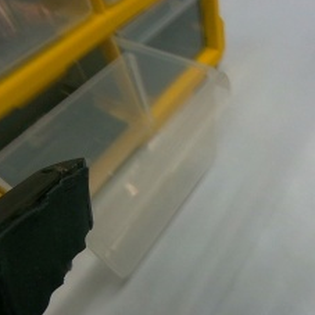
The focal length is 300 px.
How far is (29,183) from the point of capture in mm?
81

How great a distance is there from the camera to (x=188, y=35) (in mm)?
291

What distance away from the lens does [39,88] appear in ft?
0.629

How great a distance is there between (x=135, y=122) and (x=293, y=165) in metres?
0.142

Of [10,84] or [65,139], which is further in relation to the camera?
[65,139]

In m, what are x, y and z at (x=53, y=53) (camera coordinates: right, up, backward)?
(-0.060, 0.061, -0.191)

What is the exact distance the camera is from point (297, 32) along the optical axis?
0.354m

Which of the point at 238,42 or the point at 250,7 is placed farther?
the point at 250,7

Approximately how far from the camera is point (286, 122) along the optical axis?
27.0 cm

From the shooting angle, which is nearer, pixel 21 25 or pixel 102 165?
pixel 21 25

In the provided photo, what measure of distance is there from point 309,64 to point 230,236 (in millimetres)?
222

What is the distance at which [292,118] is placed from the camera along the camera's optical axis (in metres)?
0.272

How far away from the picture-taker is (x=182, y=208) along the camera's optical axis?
0.788ft

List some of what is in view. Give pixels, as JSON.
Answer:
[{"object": "drawer", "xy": [146, 148]}]

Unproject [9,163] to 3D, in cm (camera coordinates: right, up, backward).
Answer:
(-8.5, -0.3, -19.4)

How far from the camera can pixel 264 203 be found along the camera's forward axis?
22.6 cm

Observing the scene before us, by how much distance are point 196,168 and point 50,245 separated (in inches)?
7.06

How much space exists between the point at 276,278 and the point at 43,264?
16.8 cm
